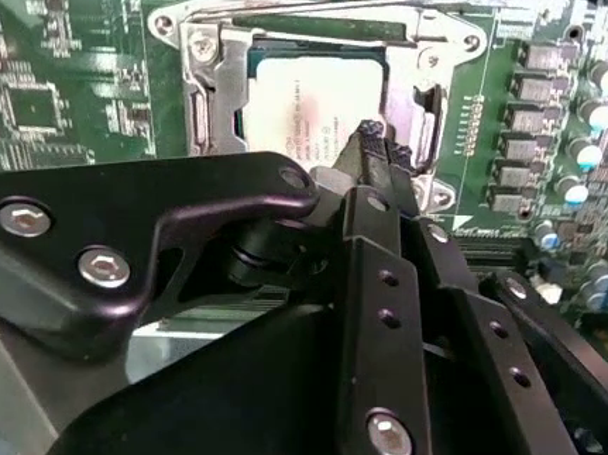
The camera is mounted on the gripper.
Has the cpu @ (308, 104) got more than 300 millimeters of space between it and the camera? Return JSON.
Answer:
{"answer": false}
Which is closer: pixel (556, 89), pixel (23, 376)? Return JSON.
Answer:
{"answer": "pixel (23, 376)"}
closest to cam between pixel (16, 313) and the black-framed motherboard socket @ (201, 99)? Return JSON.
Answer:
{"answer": "pixel (16, 313)"}
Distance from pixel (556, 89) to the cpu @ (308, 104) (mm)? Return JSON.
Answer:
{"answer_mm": 81}
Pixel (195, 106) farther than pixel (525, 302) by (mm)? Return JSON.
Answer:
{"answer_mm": 64}
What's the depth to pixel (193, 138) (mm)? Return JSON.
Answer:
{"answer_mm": 183}
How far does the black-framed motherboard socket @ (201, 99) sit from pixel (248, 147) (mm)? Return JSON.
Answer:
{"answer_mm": 21}
